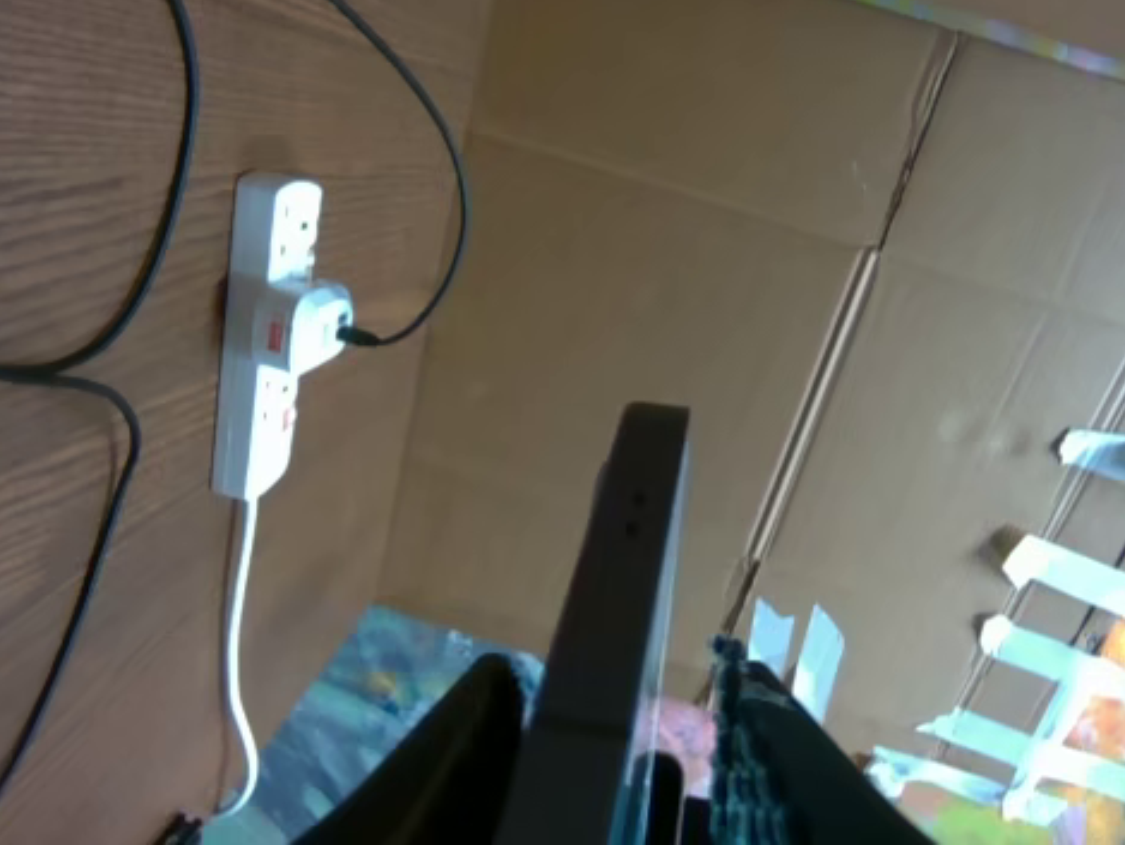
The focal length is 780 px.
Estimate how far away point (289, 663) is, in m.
0.74
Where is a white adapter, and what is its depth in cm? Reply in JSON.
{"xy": [286, 308], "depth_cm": 43.9}
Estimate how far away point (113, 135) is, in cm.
33.4
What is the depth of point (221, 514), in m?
0.53
